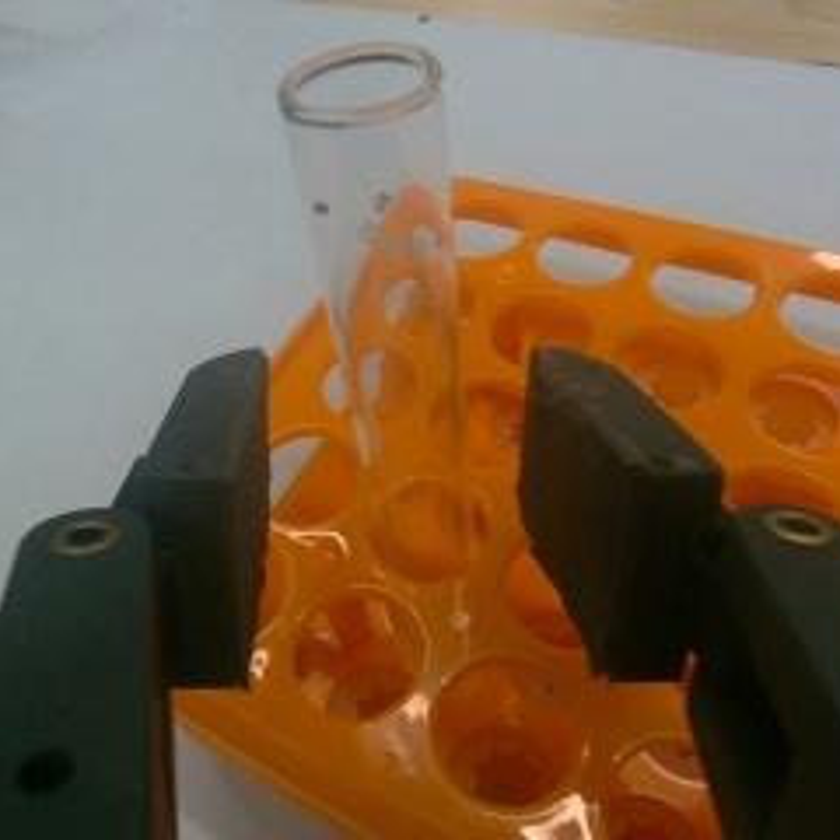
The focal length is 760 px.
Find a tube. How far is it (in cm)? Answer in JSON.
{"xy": [376, 134], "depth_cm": 6.7}
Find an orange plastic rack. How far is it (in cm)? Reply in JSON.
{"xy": [428, 722], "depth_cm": 9.9}
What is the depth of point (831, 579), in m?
0.062
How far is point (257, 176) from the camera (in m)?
0.266
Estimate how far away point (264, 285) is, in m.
0.230
